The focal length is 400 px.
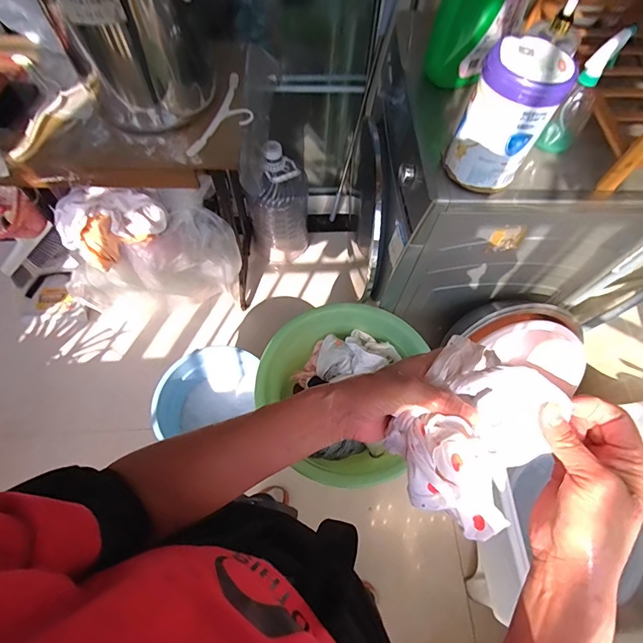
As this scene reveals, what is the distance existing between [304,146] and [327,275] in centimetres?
62.9

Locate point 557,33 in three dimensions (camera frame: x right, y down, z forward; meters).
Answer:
(0.387, -0.474, 0.649)

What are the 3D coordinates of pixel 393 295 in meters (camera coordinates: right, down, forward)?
(0.187, -0.067, 1.033)

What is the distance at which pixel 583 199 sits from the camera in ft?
2.407

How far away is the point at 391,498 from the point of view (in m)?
1.296

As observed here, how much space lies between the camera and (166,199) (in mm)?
1123

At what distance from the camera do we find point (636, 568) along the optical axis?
2.951ft

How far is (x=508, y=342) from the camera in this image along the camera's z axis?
1.162m

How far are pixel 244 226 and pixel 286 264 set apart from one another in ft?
0.789

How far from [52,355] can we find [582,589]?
171.0 centimetres

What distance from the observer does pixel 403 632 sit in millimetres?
1130

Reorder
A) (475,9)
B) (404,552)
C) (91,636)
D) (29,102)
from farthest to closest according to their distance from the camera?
(404,552), (29,102), (475,9), (91,636)

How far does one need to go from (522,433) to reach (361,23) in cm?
141.3

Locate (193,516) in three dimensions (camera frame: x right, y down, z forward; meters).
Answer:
(-0.116, 0.177, 0.358)

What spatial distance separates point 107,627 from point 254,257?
157.4cm

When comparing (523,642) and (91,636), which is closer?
(91,636)

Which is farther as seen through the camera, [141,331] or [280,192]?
[141,331]

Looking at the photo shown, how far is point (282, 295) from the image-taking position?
5.295 feet

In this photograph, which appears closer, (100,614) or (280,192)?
(100,614)

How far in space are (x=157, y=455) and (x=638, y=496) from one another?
36.5 centimetres

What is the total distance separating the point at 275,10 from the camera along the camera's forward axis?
1.549 meters

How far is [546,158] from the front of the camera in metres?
0.779

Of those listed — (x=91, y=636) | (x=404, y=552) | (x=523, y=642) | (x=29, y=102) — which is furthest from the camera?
(x=404, y=552)
